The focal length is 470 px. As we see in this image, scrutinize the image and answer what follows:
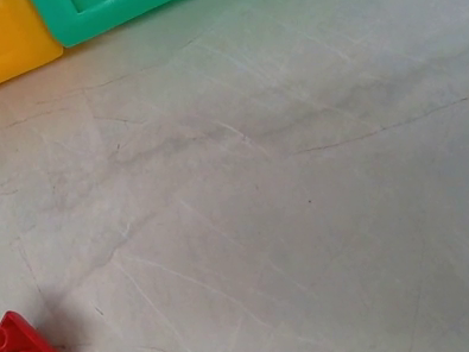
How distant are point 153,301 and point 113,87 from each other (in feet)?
0.324

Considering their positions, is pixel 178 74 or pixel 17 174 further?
pixel 17 174

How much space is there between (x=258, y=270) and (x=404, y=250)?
4.8cm

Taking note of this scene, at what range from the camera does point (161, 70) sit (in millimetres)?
204

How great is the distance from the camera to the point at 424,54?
164mm

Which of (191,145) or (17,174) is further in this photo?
(17,174)

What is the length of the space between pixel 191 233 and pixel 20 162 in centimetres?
10.4

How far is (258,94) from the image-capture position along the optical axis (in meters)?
0.184

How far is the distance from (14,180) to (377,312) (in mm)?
175

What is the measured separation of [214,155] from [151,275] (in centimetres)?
5.3

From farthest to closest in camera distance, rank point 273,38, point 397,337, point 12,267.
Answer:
point 12,267
point 273,38
point 397,337

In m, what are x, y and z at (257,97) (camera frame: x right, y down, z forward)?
(0.008, -0.029, 0.183)

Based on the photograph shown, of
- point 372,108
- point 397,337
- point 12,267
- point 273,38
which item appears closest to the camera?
point 397,337

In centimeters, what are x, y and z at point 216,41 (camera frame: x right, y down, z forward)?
(-0.8, -5.5, 19.7)

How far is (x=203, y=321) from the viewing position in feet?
0.547

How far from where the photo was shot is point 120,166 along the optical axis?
0.199 meters

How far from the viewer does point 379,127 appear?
0.534ft

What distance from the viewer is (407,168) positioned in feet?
0.512

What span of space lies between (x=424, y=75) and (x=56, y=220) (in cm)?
15.8

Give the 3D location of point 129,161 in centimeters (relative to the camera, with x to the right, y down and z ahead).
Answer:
(-4.5, -0.6, 19.8)

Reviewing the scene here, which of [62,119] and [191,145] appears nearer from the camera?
[191,145]

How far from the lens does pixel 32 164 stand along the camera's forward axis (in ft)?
0.720

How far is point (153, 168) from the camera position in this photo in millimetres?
192
